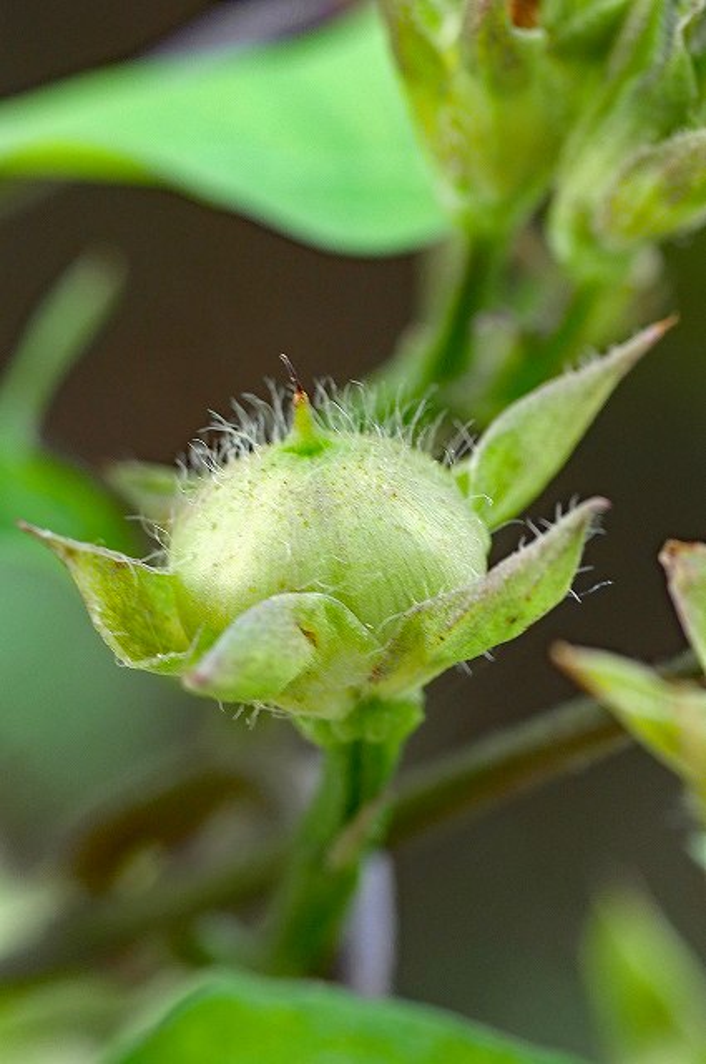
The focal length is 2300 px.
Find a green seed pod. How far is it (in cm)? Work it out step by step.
Position in the image: (344, 554)
Endpoints: (100, 629), (663, 330)
Apparent size = sqrt((663 - 100)^2 + (629 - 330)^2) = 637 px
Actual size: about 1.7 cm
Depth = focal length * actual size / apparent size = 2300 * 1.7 / 637 = 6.1 cm
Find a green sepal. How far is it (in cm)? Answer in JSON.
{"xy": [487, 605], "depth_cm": 6.2}
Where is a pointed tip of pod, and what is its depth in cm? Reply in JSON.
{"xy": [304, 424], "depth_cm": 6.4}
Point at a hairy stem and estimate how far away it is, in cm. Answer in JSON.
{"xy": [328, 857], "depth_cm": 7.5}
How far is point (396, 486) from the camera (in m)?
0.063
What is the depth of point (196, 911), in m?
0.087
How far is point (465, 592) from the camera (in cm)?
6.1
